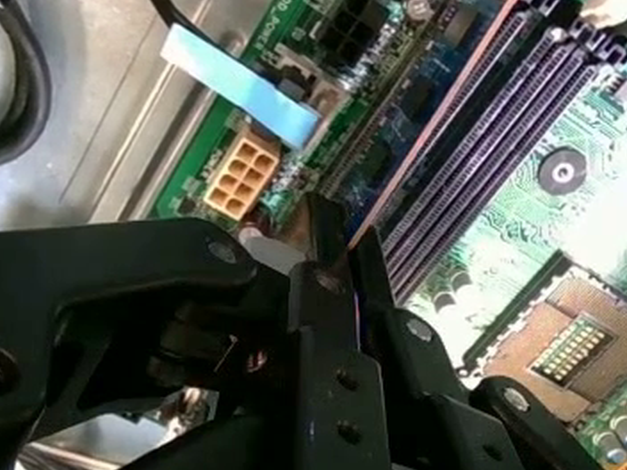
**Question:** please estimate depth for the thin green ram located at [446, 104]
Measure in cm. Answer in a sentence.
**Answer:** The thin green ram located at [446, 104] appears at a camera distance of 15.2cm.

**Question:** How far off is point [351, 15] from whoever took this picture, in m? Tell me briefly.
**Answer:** From the lens, point [351, 15] is about 0.149m away.

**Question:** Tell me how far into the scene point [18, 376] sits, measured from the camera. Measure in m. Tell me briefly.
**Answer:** Along the camera's viewing axis, point [18, 376] is 0.068m out.

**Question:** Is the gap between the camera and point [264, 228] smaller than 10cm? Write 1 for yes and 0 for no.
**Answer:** 0

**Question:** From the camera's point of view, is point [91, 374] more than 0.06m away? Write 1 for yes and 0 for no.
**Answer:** 1

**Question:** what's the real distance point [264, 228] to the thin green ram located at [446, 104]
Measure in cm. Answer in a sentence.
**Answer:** The actual distance between point [264, 228] and the thin green ram located at [446, 104] is close to 5.1cm.

